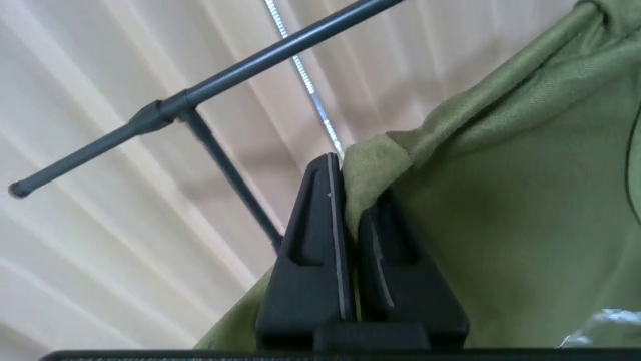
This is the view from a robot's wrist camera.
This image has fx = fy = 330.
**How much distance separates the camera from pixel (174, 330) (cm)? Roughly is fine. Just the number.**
98

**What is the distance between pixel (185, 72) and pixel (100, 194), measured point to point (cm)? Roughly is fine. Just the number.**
35

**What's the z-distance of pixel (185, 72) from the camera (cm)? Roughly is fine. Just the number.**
55

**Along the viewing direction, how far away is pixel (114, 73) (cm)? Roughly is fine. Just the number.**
54

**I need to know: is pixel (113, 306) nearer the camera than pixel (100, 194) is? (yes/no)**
no

